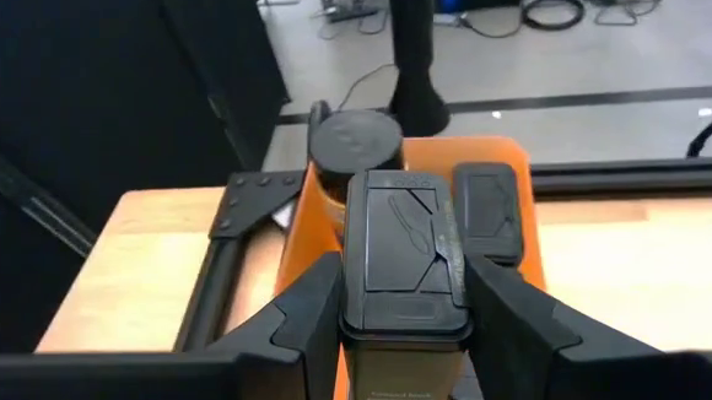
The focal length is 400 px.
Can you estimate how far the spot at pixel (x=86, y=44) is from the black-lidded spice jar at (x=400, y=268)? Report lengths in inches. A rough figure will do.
Roughly 36 inches.
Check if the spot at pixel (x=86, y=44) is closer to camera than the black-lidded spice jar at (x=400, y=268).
no
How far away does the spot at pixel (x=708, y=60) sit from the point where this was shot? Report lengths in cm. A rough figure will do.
156 centimeters from the camera.
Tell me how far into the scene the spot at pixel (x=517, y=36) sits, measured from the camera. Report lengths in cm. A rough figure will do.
Approximately 186 centimeters.
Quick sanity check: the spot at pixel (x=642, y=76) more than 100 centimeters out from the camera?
yes
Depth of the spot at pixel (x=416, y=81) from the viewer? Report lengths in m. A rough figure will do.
That's 1.40 meters.
